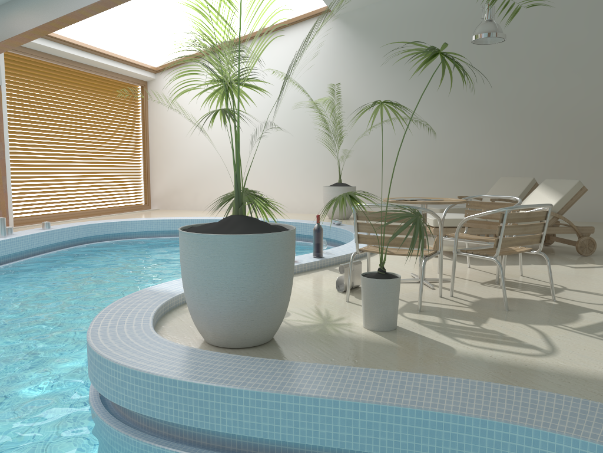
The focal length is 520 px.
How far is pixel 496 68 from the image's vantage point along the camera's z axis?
1010 cm

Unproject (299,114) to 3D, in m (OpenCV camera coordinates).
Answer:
(-0.04, -2.42, 11.31)

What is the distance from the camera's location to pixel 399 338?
3041 millimetres

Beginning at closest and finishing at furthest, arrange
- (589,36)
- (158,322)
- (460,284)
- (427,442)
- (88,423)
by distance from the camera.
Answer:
(427,442) < (88,423) < (158,322) < (460,284) < (589,36)

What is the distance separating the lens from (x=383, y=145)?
1086cm

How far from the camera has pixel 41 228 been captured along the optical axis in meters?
7.82

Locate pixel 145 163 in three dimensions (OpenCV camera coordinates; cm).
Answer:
(-369, -149, 1238)

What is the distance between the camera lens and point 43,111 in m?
9.58

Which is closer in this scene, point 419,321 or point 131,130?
point 419,321

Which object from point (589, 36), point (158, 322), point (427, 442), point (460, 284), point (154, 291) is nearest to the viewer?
point (427, 442)

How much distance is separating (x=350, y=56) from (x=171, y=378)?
31.8 ft

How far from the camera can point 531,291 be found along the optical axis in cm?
421

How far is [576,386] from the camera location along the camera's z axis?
2376mm

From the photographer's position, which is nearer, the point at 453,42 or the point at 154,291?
the point at 154,291

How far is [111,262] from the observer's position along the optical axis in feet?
22.6

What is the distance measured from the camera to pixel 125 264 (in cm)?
676

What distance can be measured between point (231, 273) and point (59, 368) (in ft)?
4.68

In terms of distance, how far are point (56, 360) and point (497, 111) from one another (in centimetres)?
922

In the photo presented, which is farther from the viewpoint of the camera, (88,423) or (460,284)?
(460,284)

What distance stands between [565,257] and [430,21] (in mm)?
6306

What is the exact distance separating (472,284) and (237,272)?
2548 millimetres

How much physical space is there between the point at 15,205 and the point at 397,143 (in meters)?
7.26

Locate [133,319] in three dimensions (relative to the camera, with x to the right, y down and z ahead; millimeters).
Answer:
(-1006, 555, 3125)
